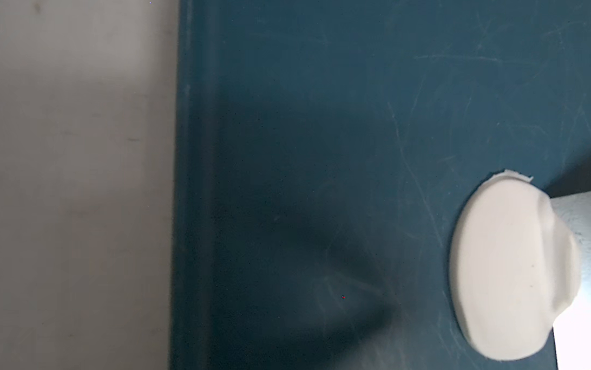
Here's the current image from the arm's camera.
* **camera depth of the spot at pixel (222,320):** 10.1 cm
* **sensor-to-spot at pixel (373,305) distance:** 11.4 cm
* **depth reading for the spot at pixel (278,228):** 10.6 cm
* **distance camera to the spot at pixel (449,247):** 12.2 cm
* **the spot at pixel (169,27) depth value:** 10.5 cm
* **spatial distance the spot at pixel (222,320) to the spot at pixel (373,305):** 4.7 cm
